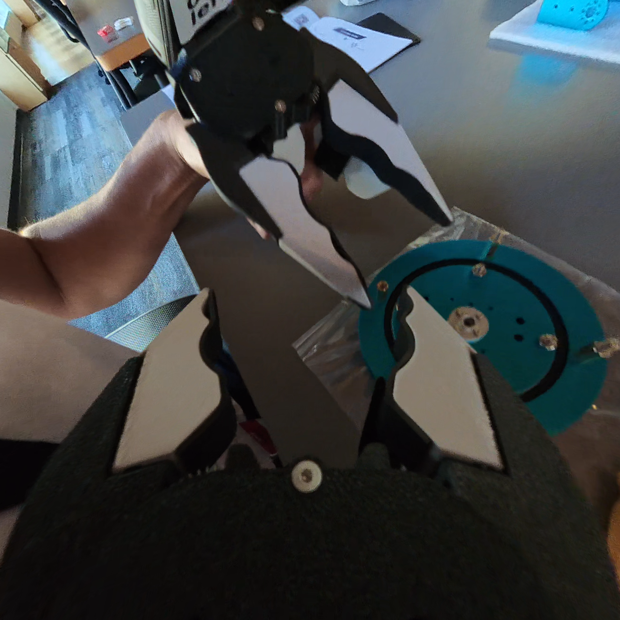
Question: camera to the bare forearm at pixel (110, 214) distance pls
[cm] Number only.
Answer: 25.4

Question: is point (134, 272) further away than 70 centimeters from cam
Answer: No

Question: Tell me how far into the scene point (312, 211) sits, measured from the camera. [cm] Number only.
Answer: 25.4

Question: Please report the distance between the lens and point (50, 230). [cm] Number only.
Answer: 26.6

